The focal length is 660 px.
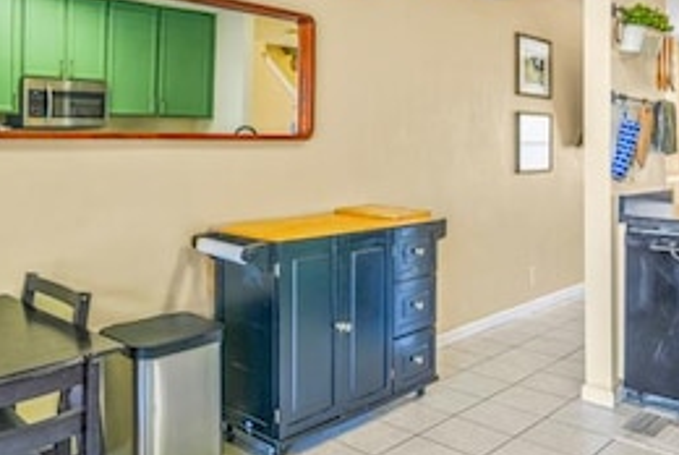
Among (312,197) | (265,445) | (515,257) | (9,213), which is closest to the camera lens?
(9,213)

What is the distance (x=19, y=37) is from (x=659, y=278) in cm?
313

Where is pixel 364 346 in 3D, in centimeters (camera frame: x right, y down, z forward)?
(9, 54, 324)

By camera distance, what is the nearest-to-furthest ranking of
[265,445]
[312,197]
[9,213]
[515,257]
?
[9,213]
[265,445]
[312,197]
[515,257]

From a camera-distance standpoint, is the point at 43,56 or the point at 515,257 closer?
the point at 43,56

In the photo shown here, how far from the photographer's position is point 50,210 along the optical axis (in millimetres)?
2432

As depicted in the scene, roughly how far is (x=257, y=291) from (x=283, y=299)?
123 mm

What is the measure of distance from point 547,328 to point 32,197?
3.84m

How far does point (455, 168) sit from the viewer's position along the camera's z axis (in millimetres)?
4539

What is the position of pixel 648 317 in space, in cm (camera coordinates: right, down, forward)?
(150, 42, 354)

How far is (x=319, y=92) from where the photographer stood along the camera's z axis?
3.49 m

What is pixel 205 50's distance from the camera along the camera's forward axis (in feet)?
9.52

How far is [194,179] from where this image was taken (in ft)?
9.60

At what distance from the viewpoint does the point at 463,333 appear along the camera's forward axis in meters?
4.70

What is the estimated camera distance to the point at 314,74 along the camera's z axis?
342cm

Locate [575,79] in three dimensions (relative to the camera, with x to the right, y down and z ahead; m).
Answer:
(2.02, -1.34, 5.93)

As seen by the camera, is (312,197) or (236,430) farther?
(312,197)

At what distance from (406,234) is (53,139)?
1791 millimetres

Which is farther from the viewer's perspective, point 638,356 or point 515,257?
point 515,257

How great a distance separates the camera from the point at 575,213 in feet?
20.0

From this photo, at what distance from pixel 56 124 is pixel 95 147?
192mm

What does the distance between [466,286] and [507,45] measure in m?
1.82

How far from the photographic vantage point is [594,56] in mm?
3481
